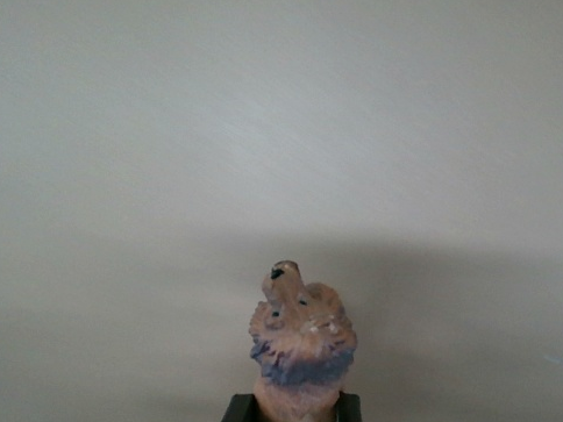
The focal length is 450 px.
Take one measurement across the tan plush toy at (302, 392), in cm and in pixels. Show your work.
Real size: about 2.9 cm
Endpoints: (253, 393), (338, 392)
Size in the image = sqrt((338 - 253)^2 + (393 - 392)^2) = 85 px
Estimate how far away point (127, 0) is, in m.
0.237
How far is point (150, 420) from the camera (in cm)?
26.7
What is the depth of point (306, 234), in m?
0.248
